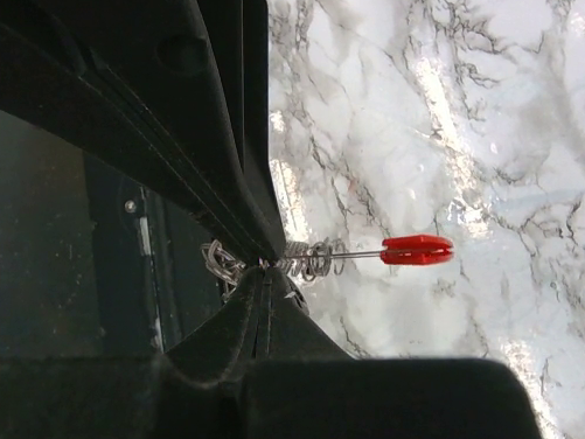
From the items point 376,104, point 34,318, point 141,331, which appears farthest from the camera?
point 34,318

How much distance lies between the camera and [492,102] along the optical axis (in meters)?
0.35

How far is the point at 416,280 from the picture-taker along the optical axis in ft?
1.14

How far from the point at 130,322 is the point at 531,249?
1.104 feet

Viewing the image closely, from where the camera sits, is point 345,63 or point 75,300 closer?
point 345,63

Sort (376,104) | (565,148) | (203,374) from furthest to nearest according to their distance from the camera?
1. (376,104)
2. (565,148)
3. (203,374)

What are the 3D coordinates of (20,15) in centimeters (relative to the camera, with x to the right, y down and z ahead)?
(-3.8, -2.9, 6.3)

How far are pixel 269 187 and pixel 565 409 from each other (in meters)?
0.29

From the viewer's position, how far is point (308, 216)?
38.0 centimetres

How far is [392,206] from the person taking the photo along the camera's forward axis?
0.36 meters

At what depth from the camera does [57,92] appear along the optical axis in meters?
0.08

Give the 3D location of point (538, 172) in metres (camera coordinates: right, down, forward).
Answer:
(0.180, -0.035, 0.335)

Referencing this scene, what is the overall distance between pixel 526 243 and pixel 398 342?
0.12m

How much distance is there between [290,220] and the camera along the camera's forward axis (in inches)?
15.15

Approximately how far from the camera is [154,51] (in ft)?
0.24

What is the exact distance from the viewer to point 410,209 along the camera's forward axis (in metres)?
0.36

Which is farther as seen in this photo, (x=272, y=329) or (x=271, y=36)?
(x=271, y=36)

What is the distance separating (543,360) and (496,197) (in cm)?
11.8

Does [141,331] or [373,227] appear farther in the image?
[141,331]

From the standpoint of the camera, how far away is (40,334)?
43.8 cm

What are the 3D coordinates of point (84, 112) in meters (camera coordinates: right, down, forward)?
(-0.038, -0.019, 0.082)

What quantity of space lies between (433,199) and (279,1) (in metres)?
0.23
